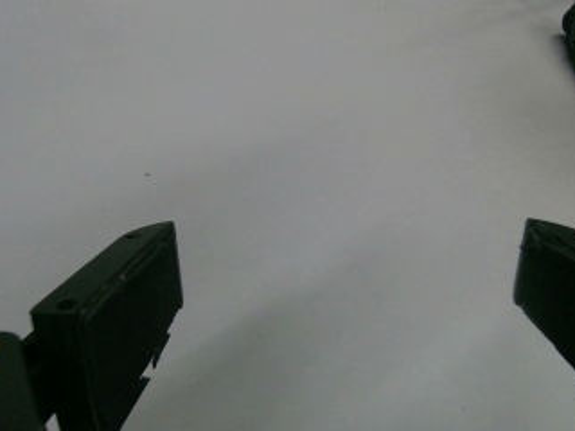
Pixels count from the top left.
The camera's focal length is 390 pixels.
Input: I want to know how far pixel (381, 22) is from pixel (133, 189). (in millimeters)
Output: 211mm
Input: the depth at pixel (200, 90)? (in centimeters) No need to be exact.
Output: 21cm
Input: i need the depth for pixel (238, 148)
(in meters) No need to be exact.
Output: 0.19m
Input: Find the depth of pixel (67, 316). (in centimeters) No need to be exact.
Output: 6cm
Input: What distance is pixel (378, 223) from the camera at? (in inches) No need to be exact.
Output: 7in
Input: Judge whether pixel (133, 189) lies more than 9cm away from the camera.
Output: Yep
